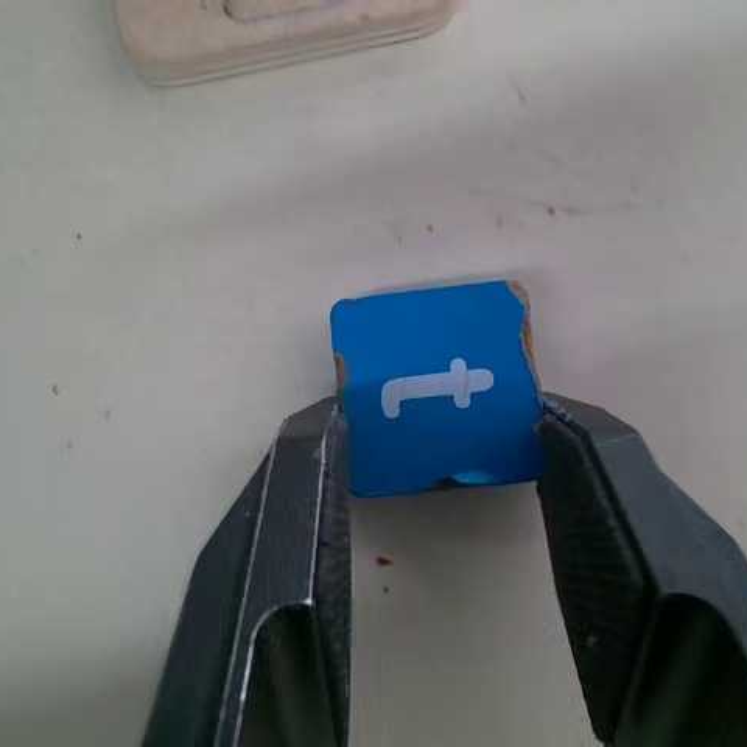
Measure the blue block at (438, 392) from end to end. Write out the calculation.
Real size ≈ 3.2 cm
Opposite edges: (427, 290), (449, 484)
Size in pixels = √((449 − 427)² + (484 − 290)²) = 195 px
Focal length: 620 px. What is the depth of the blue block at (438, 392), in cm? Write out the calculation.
Distance from the camera = focal length × real size / size in pixels = 620 × 3.2 / 195 = 10.2 cm
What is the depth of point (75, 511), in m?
0.108
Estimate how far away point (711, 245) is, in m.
0.114
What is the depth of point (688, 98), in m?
0.119
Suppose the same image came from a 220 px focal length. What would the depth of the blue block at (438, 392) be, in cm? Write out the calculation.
Distance from the camera = focal length × real size / size in pixels = 220 × 3.2 / 195 = 3.6 cm
